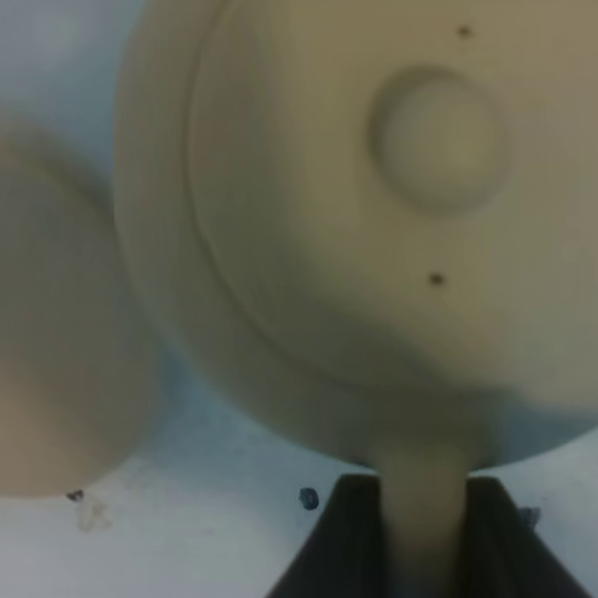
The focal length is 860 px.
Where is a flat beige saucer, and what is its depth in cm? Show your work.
Pixel: (17, 343)
Endpoints: (45, 167), (45, 493)
Apparent size = 493 - 167 = 326 px
Actual size ≈ 9.7 cm
Depth = focal length · actual size / apparent size = 860 · 9.7 / 326 = 25.6 cm
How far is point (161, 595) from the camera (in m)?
0.29
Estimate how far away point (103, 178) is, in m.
0.23
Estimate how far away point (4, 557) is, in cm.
29.3
